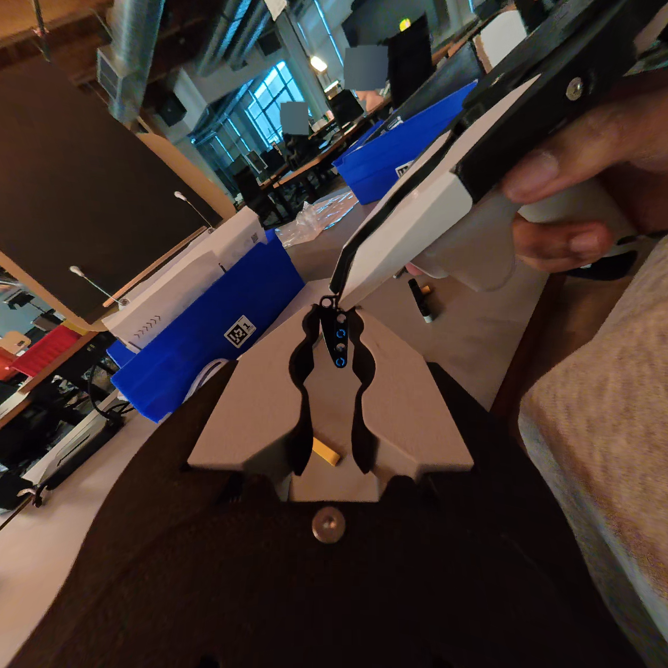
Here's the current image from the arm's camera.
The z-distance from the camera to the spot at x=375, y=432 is 7.1 centimeters.
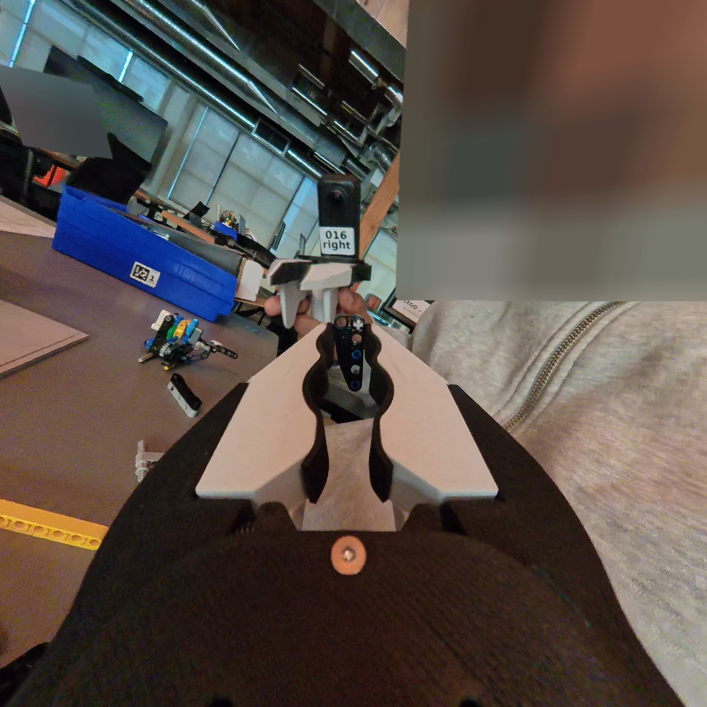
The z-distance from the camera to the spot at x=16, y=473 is 16.2 centimeters.
